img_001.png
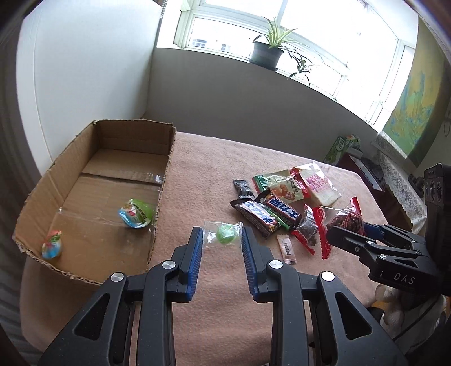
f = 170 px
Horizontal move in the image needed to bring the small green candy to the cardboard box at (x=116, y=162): left.
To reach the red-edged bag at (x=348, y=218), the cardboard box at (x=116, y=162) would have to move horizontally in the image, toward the right.
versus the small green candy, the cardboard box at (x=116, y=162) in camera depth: farther
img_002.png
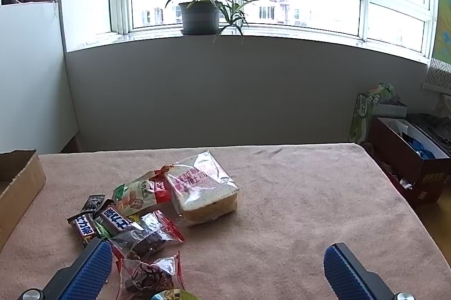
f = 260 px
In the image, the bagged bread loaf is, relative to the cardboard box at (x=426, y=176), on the left.
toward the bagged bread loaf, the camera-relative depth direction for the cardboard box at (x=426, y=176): closer
